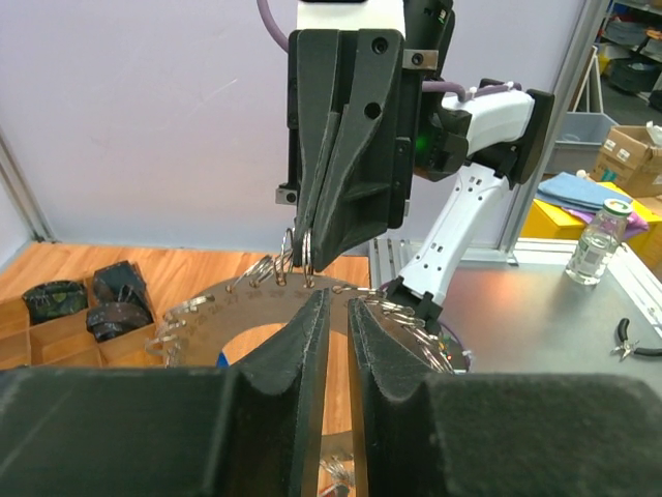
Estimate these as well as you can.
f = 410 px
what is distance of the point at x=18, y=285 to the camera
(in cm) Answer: 74.2 centimetres.
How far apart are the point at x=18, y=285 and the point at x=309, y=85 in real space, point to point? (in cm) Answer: 81.0 centimetres.
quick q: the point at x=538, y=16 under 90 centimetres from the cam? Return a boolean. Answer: True
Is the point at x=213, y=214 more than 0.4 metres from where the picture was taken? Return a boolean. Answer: True
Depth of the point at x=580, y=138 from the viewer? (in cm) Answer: 219.0 centimetres.
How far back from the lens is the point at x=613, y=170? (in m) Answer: 1.475 metres.
